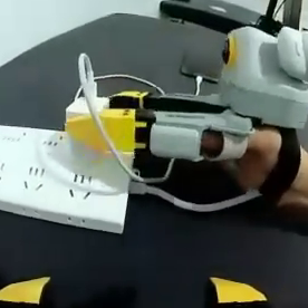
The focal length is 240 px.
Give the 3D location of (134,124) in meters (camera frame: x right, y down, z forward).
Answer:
(-0.013, -0.020, 0.158)

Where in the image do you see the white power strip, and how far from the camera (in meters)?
(39, 176), 0.196 meters

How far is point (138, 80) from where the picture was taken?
40.5 centimetres

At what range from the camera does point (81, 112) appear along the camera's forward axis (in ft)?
0.569

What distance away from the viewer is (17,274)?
157mm

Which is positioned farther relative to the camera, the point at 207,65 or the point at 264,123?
the point at 207,65

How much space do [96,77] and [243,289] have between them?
394mm

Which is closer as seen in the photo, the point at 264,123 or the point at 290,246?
the point at 264,123

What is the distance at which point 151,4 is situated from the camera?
1047 mm

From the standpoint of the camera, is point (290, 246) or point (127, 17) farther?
point (127, 17)

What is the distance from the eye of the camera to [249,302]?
7.8 cm

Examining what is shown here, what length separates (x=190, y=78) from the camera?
1.454ft

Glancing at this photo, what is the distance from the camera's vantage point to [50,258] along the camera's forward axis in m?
0.174

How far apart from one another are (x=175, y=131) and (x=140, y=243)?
109mm

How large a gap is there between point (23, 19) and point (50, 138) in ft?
1.313

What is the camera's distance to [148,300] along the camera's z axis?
164 millimetres

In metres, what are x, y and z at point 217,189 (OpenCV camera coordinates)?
(0.072, 0.038, 0.259)

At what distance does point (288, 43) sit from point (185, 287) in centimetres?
20.4

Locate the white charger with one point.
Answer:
(83, 106)
